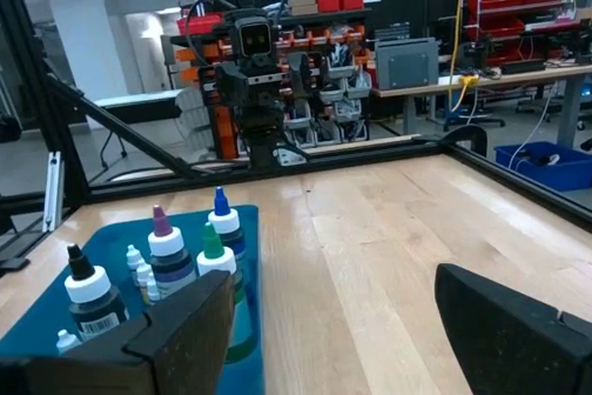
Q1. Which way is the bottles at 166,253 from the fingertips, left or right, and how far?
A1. 12.6cm left

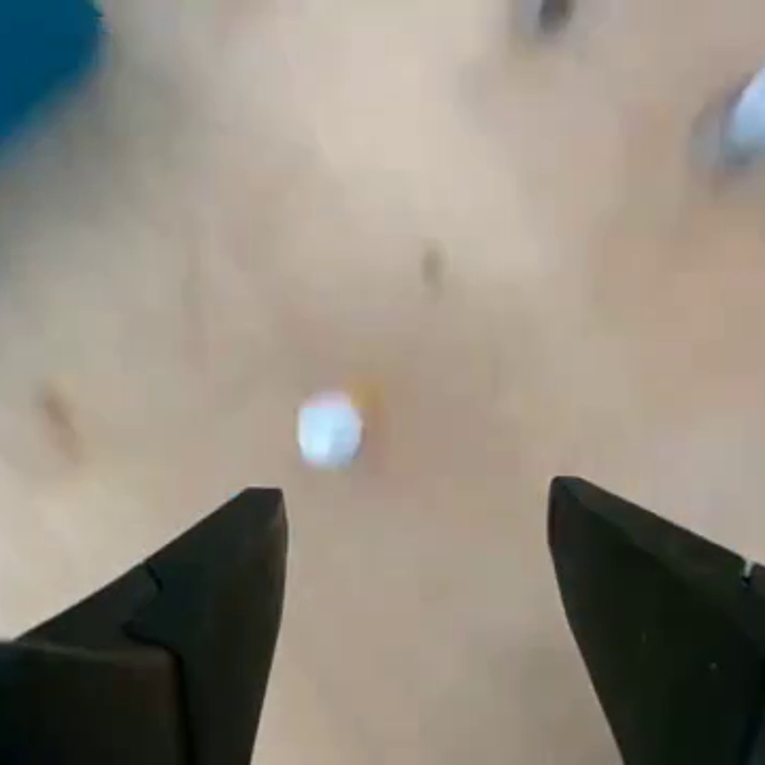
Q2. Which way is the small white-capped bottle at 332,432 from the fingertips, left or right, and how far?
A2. 1.9cm left

